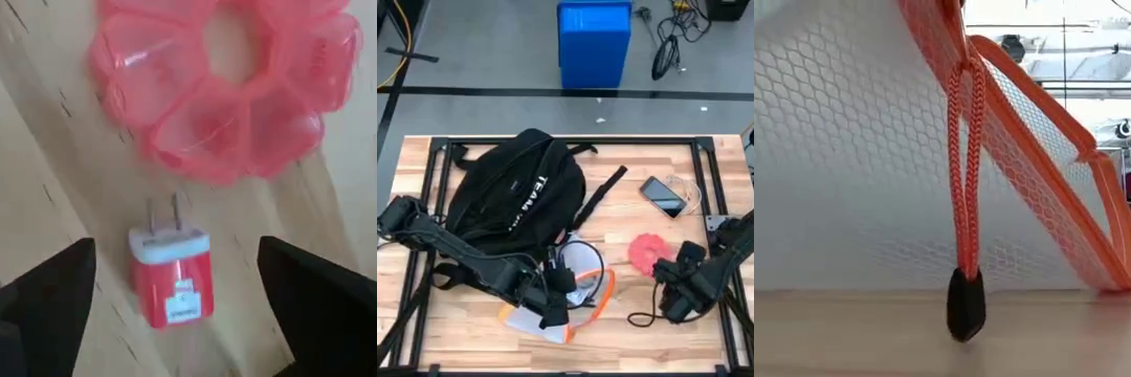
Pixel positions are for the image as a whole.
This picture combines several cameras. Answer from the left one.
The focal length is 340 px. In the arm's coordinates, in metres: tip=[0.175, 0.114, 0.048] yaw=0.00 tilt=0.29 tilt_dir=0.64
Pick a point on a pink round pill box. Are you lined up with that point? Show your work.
Pink round pill box: pixel (226, 84)
Where the gripper would land: (139, 206)
Error right in the picture ≈ 0.035 m
Error up in the picture ≈ 0.057 m
Picture right, in the arm's axes = (cos(yaw), sin(yaw)) = (cos(0.00), sin(0.00)) = (1.000, 0.000)
Picture up, in the arm's axes = (-sin(yaw), cos(yaw)) = (0.000, 1.000)
Move = error right × picture right + error up × picture up = 0.035 × (1.000, 0.000) + 0.057 × (0.000, 1.000) = (0.035, 0.057) m
Goal = tip + move = (0.175, 0.114) + (0.035, 0.057) = (0.210, 0.171) m
Distance to move = √(0.035² + 0.057²) = 0.067 m
Lined up (within 0.02 m)? 0.067 ≥ 0.02, so no
